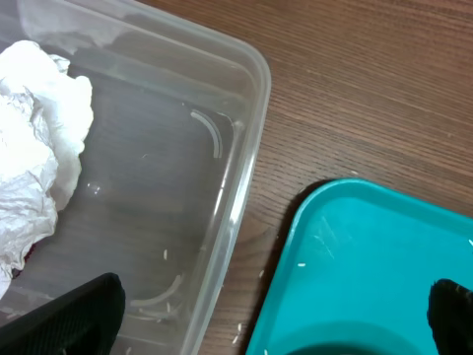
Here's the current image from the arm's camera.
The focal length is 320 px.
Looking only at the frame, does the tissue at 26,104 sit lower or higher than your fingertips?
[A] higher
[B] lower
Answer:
[A] higher
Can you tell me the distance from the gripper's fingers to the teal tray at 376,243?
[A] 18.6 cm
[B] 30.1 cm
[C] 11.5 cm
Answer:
[A] 18.6 cm
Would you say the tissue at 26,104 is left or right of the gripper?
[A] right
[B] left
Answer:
[B] left
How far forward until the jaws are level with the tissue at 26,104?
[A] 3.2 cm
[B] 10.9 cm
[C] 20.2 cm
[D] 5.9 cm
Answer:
[B] 10.9 cm
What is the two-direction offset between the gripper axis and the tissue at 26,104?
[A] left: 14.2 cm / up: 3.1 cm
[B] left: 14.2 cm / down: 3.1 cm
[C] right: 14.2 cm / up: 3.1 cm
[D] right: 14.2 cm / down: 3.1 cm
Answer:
[A] left: 14.2 cm / up: 3.1 cm
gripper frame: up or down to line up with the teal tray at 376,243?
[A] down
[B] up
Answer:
[A] down
